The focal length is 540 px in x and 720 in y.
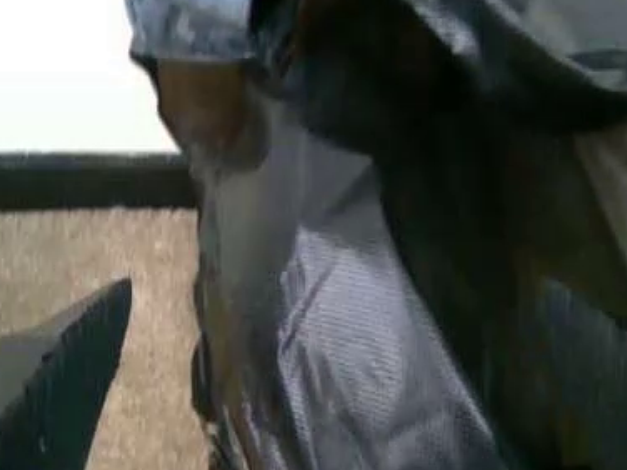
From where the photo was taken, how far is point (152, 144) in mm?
478

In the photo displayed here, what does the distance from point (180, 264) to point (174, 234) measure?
2.7 cm

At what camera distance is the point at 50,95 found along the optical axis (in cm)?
42.9

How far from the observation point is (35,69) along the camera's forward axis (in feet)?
1.35

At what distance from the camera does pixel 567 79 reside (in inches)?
4.97

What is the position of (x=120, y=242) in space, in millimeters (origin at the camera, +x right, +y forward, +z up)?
(-178, 493, -6)

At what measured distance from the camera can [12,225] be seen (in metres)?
0.48

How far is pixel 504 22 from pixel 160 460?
35.9cm

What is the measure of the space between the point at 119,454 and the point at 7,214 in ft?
0.68

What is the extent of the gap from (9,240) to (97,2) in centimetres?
18.8

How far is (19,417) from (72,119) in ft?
1.34

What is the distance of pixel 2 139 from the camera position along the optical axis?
0.44m

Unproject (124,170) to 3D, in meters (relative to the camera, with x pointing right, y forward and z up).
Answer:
(-0.170, 0.483, 0.043)

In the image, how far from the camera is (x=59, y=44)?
0.41 metres

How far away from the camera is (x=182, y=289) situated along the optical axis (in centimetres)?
48.2

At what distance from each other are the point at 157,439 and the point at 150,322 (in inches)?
3.22

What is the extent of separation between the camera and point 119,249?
19.26 inches

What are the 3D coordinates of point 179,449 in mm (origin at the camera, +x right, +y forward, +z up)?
(-105, 412, -127)
